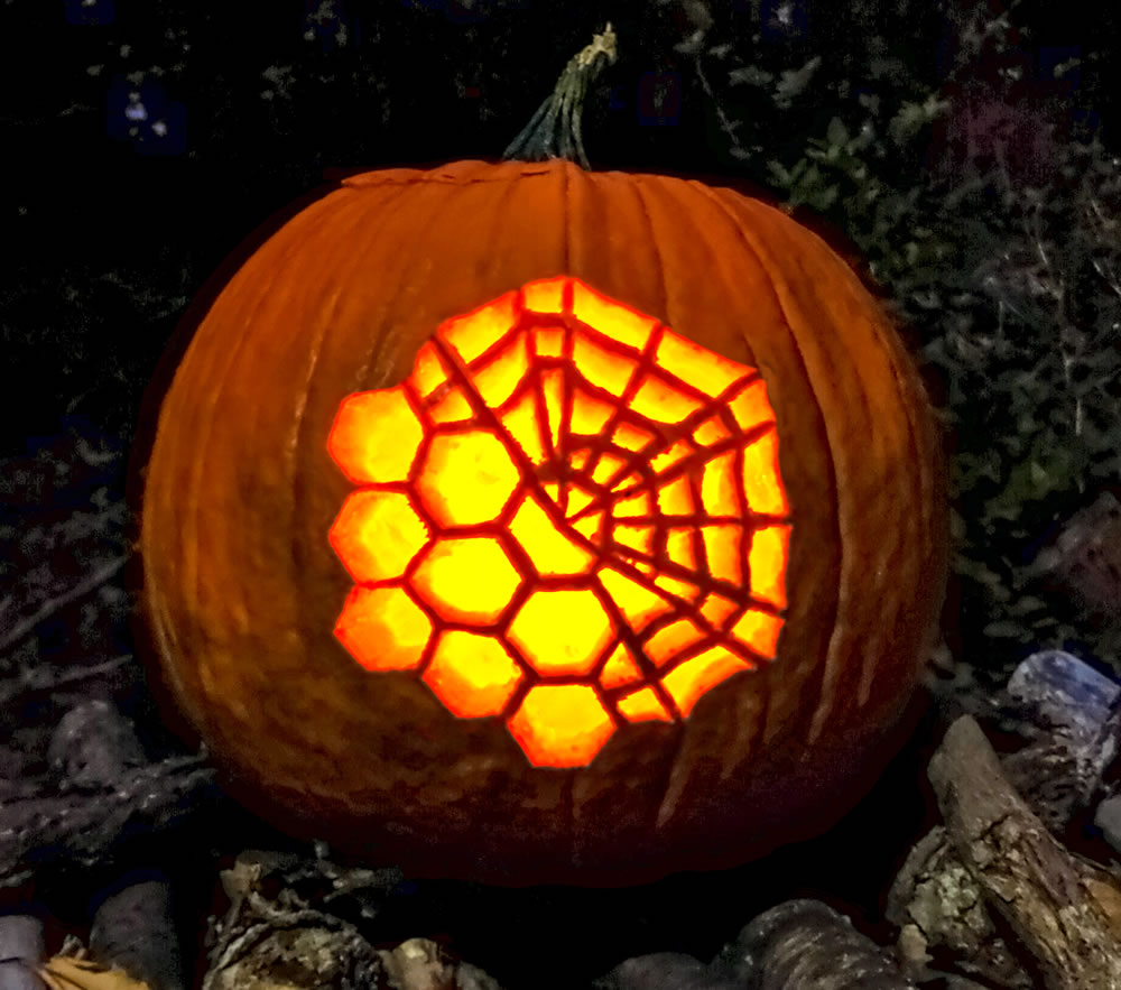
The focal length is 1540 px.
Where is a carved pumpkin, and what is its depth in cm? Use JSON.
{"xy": [544, 525], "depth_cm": 58.9}
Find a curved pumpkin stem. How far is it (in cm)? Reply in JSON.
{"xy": [564, 108], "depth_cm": 69.8}
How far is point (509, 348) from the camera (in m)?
0.590
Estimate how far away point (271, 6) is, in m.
0.778
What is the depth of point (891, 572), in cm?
63.8
